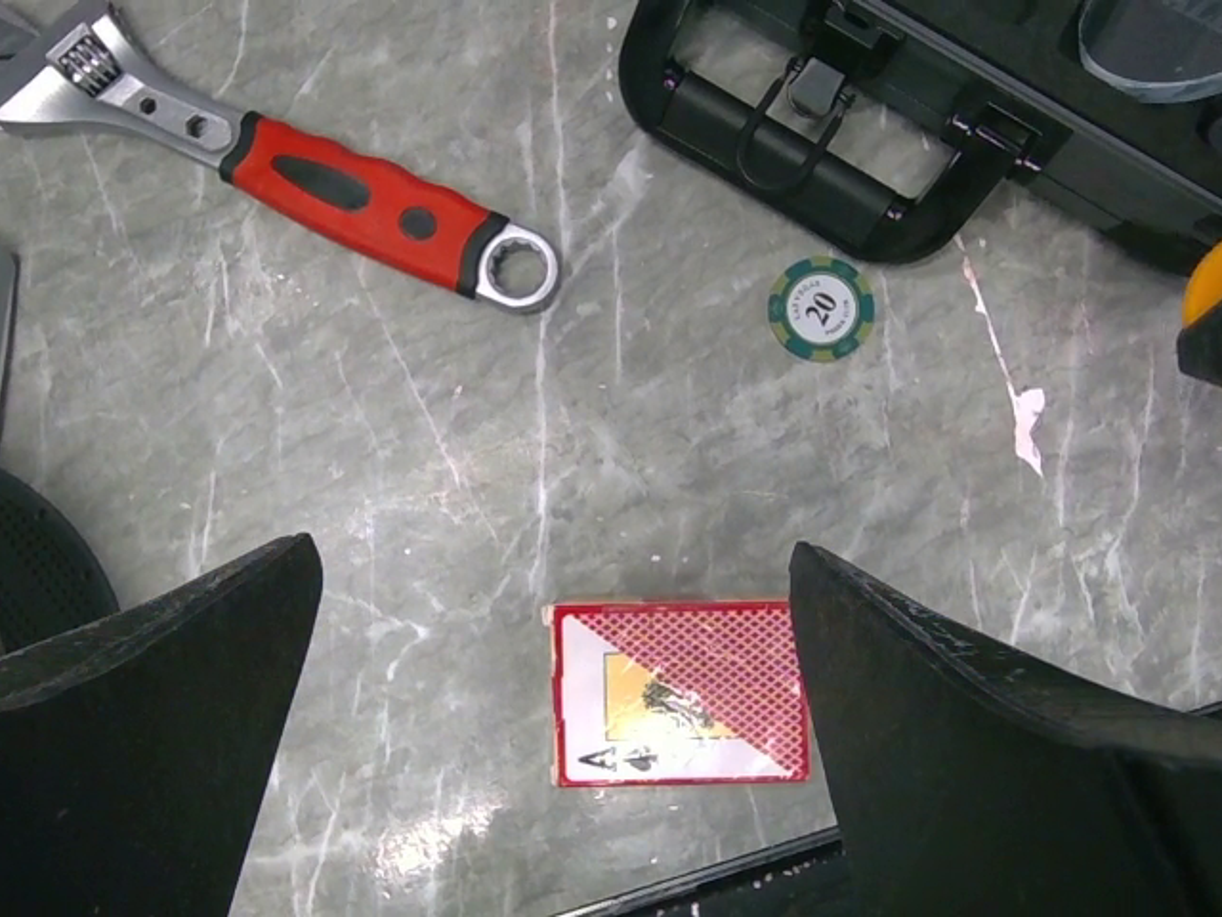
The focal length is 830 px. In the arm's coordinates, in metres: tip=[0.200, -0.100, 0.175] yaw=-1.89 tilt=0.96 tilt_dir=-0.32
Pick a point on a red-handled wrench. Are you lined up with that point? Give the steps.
Red-handled wrench: pixel (60, 77)
Spot straight below the gripper: (567, 541)
Offset right in the picture ≈ -0.196 m
Offset up in the picture ≈ 0.173 m
Picture right, in the arm's axes = (cos(yaw), sin(yaw)) = (cos(-1.89), sin(-1.89)) = (-0.314, -0.949)
Picture up, in the arm's axes = (-sin(yaw), cos(yaw)) = (0.949, -0.314)
Move = offset right * picture right + offset up * picture up = -0.196 * (-0.314, -0.949) + 0.173 * (0.949, -0.314) = (0.226, 0.132) m
Goal = tip + move = (0.200, -0.100) + (0.226, 0.132) = (0.426, 0.032) m
Distance to move = sqrt(0.226^2 + 0.132^2) = 0.262 m
Lined up (within 0.02 m)? 0.262 >= 0.02, so no
